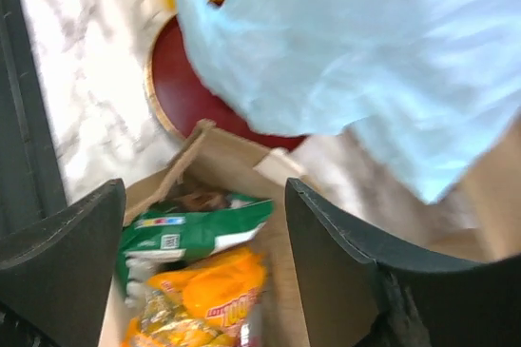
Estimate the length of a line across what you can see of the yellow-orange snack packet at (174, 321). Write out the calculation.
True span ≈ 15.9 cm
Endpoints: (126, 338), (257, 294)
Apparent span = sqrt((257 - 126)^2 + (338 - 294)^2) = 138 px
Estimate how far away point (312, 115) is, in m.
0.30
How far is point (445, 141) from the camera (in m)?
0.27
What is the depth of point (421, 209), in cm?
65.5
